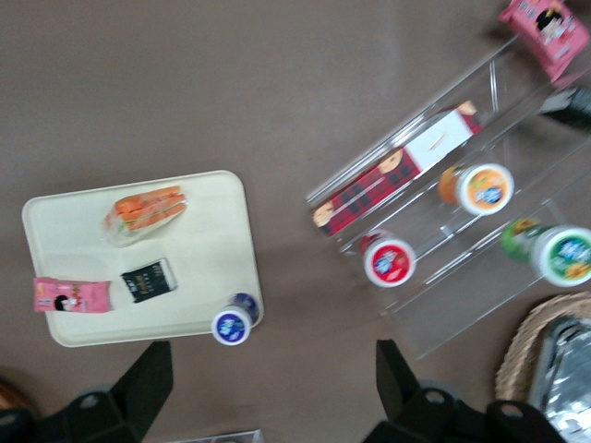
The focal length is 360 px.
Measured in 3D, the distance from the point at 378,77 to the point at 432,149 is 16.6 cm.
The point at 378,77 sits 53.3 cm from the camera.
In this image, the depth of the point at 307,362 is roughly 60.4 cm.
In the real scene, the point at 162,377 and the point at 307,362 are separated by 51.0 cm, point to point.
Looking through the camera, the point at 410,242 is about 56.4 cm away.
